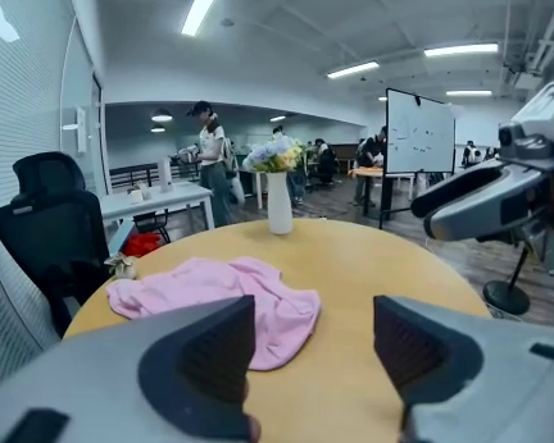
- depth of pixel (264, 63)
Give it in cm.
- Roughly 358 cm
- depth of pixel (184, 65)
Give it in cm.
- Roughly 289 cm
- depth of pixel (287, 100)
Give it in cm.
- Roughly 428 cm
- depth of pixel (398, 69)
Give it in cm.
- Roughly 343 cm
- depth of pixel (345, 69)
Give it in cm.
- Roughly 320 cm
